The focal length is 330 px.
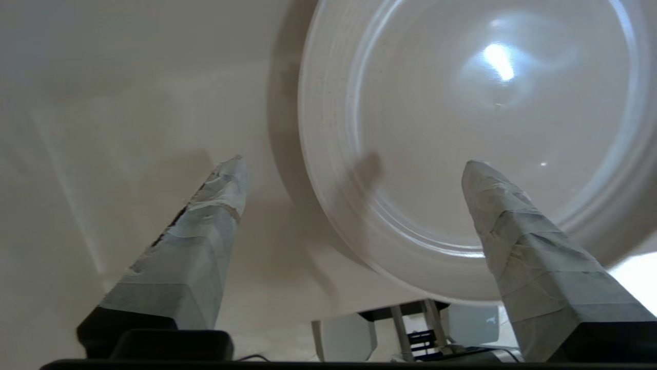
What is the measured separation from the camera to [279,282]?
0.643ft

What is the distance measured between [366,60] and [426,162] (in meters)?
0.06

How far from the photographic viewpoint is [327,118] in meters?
0.17

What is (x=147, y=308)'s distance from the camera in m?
0.07

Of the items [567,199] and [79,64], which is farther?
[567,199]

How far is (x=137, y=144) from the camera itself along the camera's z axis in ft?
0.55

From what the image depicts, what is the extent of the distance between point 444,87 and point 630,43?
0.329 ft

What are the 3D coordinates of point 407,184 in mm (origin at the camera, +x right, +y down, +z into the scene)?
(43, -3, 186)

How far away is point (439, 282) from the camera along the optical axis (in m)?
0.18

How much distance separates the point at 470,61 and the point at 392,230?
9.7cm

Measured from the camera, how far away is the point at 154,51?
157 mm

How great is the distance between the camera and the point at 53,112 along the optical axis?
16.1 centimetres

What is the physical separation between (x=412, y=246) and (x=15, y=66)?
0.711 feet

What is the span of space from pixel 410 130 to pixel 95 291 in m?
0.20

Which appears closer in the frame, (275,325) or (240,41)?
(240,41)

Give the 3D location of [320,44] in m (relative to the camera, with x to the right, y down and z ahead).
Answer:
(-0.004, -0.066, 0.152)

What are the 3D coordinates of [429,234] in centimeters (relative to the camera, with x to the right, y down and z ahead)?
(5.8, 2.6, 19.3)

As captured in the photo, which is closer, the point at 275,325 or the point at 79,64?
the point at 79,64

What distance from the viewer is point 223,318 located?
20.0 cm

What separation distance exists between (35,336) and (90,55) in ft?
0.55

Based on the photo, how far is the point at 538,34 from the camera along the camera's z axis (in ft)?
0.55
